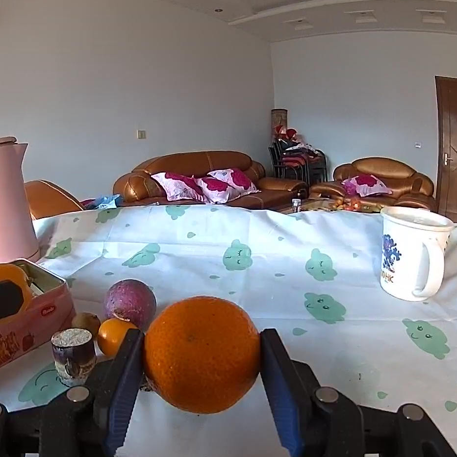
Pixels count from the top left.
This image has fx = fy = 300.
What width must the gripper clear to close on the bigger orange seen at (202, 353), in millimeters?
43 mm
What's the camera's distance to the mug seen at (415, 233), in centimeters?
Estimated at 26.7 cm.
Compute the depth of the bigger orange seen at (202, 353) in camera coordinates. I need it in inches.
Somewhere near 4.0 in.
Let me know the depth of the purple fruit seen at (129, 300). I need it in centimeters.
26.6 cm, roughly.
